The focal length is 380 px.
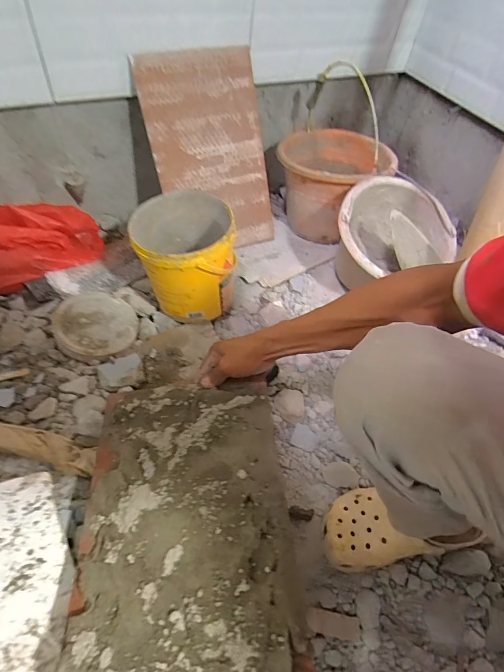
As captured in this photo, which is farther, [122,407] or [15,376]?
[15,376]

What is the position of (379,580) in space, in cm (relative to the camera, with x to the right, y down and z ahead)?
(19.6, 37.4, 58.1)

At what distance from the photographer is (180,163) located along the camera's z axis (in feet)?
2.739

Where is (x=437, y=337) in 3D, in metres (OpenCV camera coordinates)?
(0.148, 0.001, 0.301)

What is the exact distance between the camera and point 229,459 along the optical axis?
1.651 feet

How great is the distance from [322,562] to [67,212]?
82.1 centimetres

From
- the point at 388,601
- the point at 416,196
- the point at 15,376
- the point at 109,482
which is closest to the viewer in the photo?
the point at 109,482

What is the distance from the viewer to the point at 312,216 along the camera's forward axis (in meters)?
0.946

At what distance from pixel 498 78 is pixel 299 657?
1.144 meters

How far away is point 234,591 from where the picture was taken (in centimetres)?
40.1

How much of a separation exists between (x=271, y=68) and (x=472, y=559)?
3.751 feet

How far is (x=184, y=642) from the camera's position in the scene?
37.4 cm

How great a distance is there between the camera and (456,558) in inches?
22.85

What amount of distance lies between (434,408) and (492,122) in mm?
998

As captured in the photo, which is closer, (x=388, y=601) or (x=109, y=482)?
(x=109, y=482)

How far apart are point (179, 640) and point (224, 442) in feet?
0.710

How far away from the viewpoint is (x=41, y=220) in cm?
72.9

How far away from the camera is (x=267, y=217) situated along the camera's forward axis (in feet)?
3.214

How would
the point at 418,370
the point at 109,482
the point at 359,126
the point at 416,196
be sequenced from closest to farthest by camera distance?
the point at 418,370
the point at 109,482
the point at 416,196
the point at 359,126

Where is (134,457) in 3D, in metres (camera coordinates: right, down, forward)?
(-0.161, 0.167, 0.522)

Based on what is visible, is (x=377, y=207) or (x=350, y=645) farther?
(x=377, y=207)

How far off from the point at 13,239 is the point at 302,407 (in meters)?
0.649

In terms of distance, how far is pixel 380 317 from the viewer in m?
0.446
